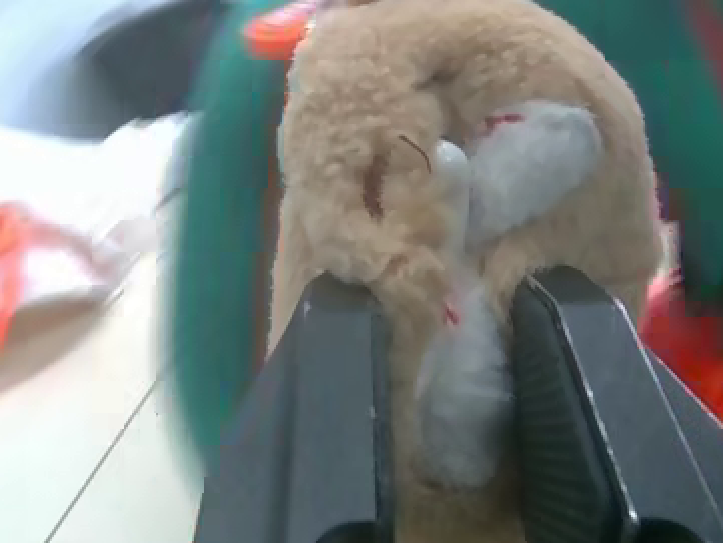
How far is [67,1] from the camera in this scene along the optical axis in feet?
2.988

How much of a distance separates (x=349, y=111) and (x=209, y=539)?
48 mm

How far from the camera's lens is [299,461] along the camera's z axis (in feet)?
0.206

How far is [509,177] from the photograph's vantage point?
0.092 m

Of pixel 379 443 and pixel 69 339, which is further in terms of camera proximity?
pixel 69 339

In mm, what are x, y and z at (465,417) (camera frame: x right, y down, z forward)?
(11, 15, 83)

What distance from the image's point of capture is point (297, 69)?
0.095 m

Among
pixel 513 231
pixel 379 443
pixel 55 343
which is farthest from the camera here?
pixel 55 343

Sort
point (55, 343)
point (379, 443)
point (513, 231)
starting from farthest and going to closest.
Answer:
point (55, 343)
point (513, 231)
point (379, 443)

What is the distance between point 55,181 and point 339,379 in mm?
518

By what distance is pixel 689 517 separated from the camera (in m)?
0.060

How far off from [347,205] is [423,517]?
34mm

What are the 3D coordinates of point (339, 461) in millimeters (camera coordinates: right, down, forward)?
(-2, 15, 63)

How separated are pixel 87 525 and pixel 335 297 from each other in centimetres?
33.1

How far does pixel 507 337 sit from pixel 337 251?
2.1 cm

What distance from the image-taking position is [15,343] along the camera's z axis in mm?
491

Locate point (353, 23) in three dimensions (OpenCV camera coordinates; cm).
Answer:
(-0.1, -3.0, 9.5)

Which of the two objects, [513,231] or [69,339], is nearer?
[513,231]

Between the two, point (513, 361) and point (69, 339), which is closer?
point (513, 361)

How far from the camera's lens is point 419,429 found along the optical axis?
84 mm

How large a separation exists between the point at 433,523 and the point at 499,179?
3.9 centimetres

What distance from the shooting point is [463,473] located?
8.4 centimetres

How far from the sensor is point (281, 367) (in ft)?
0.236
